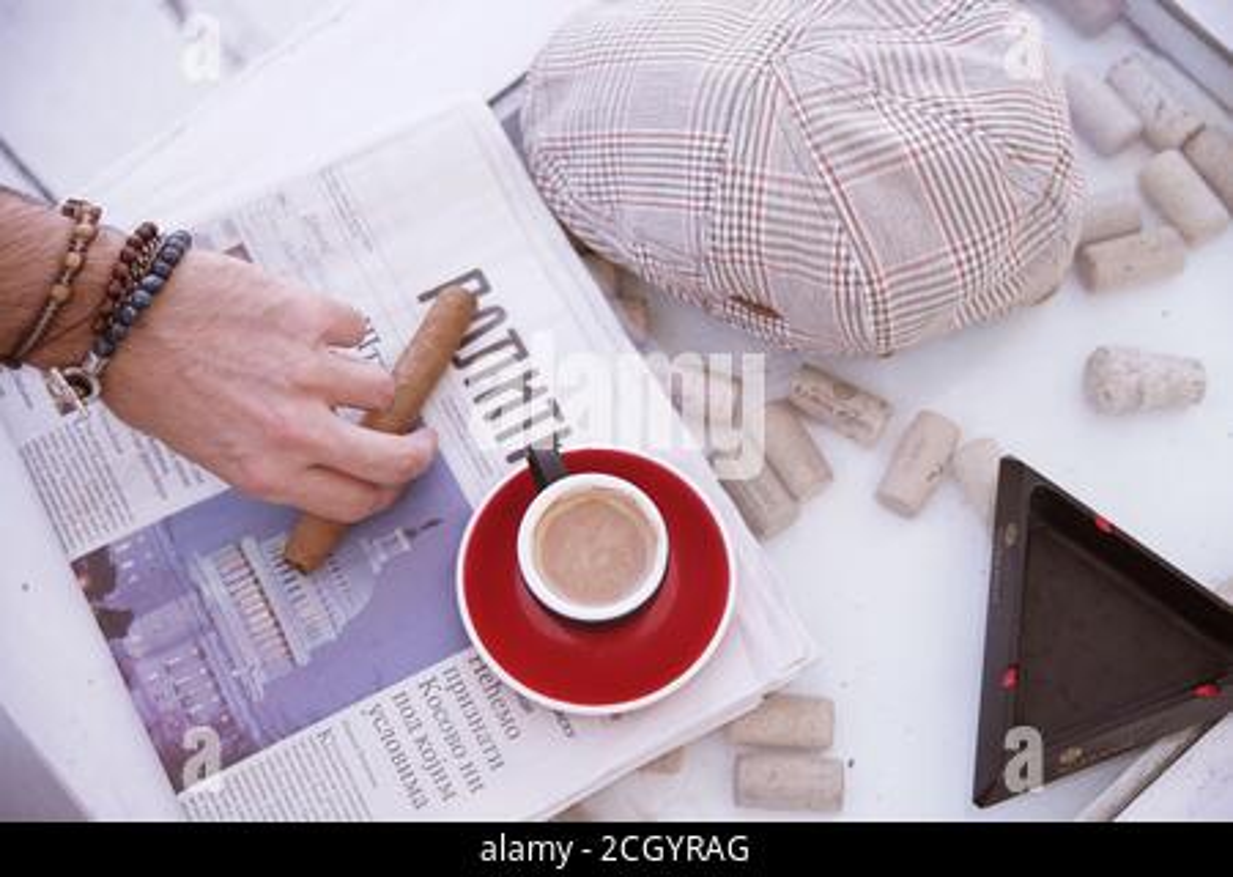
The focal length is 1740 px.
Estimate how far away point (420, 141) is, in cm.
86.2
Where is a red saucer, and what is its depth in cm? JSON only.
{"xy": [609, 645], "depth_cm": 76.1}
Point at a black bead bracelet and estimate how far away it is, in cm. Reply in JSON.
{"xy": [116, 330], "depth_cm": 75.8}
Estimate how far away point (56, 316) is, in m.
0.75
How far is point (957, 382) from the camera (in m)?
0.87
